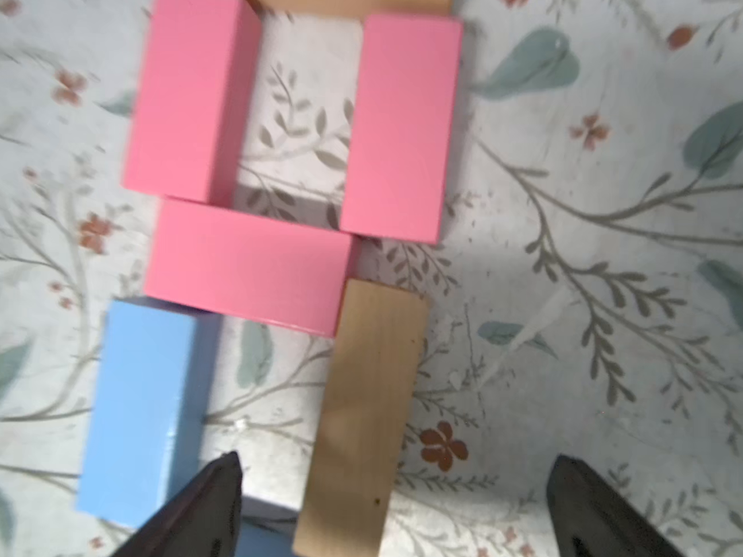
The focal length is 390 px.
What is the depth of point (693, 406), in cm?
11.4
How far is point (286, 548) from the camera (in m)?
0.118
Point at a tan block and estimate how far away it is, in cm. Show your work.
Location: (384, 315)
Edges: (321, 419), (403, 436)
Size in the image = √((403 − 321)² + (436 − 419)²) = 84 px
True size ≈ 2.3 cm
Distance = focal length × true size / size in the image = 390 × 2.3 / 84 = 10.7 cm
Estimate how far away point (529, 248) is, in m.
0.120
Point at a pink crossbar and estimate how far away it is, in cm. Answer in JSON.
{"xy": [205, 28], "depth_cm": 11.7}
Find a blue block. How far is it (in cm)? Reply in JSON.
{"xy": [159, 354], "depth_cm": 11.5}
